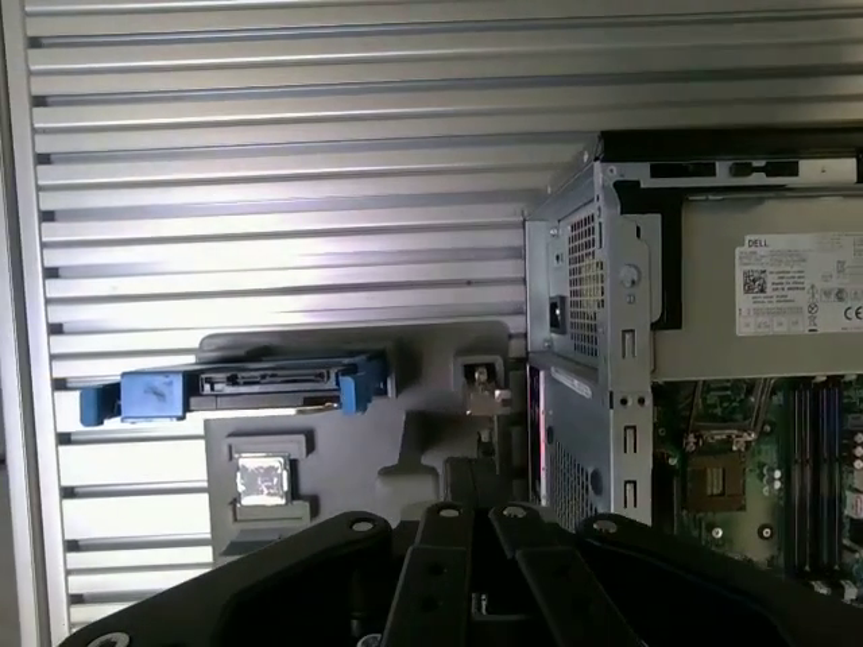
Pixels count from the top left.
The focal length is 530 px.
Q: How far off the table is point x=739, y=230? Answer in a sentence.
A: Its height is 0.150 m.
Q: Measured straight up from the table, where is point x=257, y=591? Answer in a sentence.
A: Its height is 0.288 m.
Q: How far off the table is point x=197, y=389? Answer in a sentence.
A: It's 0.151 m up.
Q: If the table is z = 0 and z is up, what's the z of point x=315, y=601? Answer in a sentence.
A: It's 0.278 m up.
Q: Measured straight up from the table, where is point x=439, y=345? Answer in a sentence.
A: It's 0.000 m up.
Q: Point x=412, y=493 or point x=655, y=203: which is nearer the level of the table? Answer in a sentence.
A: Point x=412, y=493 is lower.
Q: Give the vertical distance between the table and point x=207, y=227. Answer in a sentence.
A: It's 0.000 m up.
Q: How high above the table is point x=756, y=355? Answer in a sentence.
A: Its height is 0.149 m.
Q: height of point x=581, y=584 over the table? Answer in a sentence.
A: Its height is 0.291 m.
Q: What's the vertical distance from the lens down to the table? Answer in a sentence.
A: It's 0.374 m up.
